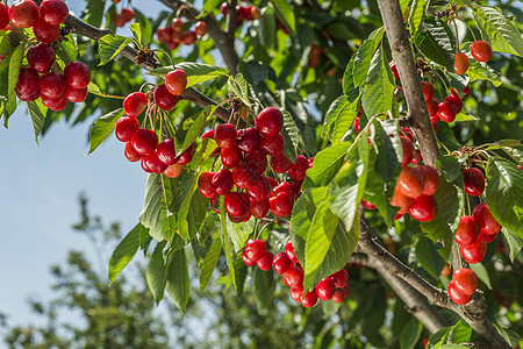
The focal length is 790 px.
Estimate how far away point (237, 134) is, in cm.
61.9
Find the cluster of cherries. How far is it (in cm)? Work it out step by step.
Position in the image: (253, 169)
Opposite edges: (246, 220), (263, 109)
Size in the image = sqrt((263 - 246)^2 + (220 - 109)^2) = 112 px
True size: about 8.8 cm
Distance from the camera = focal length * true size / size in the image = 790 * 8.8 / 112 = 62.1 cm
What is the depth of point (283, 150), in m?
0.627
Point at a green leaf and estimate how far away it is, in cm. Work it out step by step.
Position in the image: (445, 216)
Opposite edges: (442, 256), (450, 183)
Size in the image = sqrt((450 - 442)^2 + (256 - 183)^2) = 73 px
True size: about 5.3 cm
Distance from the camera = focal length * true size / size in the image = 790 * 5.3 / 73 = 57.4 cm
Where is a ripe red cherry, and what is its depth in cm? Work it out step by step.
Position in the image: (486, 220)
Opposite edges: (475, 206), (494, 233)
Size in the image = sqrt((494 - 475)^2 + (233 - 206)^2) = 33 px
True size: about 2.6 cm
Distance from the camera = focal length * true size / size in the image = 790 * 2.6 / 33 = 62.2 cm
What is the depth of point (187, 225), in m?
0.630
